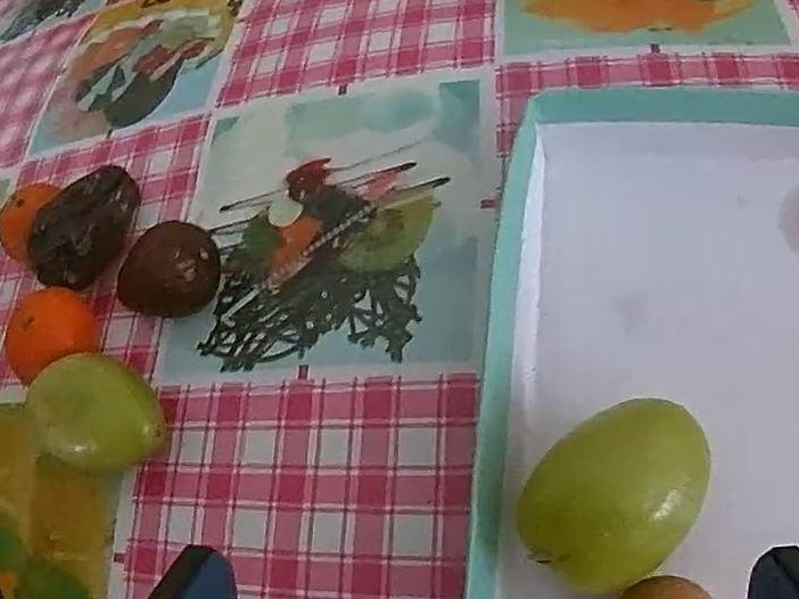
Q: From this photo, how wide is the green fruit at (614, 498)? Give it in metres. Reply in plain English.
A: 0.049 m, roughly.
Q: The orange at (50, 323) and the green fruit at (614, 498): which one is nearer to the camera? Reply in plain English.
A: Should be the green fruit.
Q: Now find how far the green fruit at (614, 498) is from the orange at (50, 323). Give it in metres. Reply in plain English.
A: About 0.198 m.
